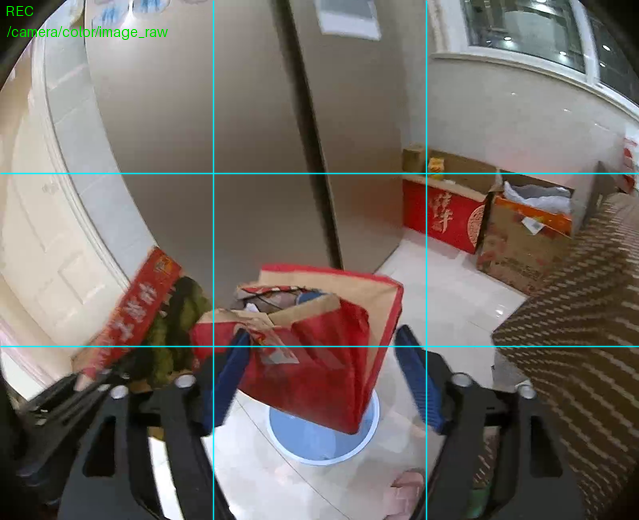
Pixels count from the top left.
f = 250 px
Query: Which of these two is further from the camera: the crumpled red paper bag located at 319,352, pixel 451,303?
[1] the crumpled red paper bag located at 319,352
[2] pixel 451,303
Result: [2] pixel 451,303
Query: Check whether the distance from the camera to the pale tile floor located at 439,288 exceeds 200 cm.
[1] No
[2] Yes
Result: [1] No
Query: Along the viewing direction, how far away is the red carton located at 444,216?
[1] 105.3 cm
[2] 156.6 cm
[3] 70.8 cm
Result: [1] 105.3 cm
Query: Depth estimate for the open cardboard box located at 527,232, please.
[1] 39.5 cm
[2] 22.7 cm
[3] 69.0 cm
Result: [3] 69.0 cm
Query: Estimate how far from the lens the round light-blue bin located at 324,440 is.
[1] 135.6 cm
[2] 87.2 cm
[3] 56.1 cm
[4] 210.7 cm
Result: [3] 56.1 cm
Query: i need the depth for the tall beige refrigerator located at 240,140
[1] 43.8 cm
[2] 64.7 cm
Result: [1] 43.8 cm
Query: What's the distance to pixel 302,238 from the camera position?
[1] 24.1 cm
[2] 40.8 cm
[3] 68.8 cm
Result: [3] 68.8 cm
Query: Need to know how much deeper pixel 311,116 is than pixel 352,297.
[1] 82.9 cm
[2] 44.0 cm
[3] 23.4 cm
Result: [2] 44.0 cm
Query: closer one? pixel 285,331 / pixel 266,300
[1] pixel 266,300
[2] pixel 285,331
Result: [2] pixel 285,331
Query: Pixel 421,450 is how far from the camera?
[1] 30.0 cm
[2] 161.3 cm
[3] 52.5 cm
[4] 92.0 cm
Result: [3] 52.5 cm
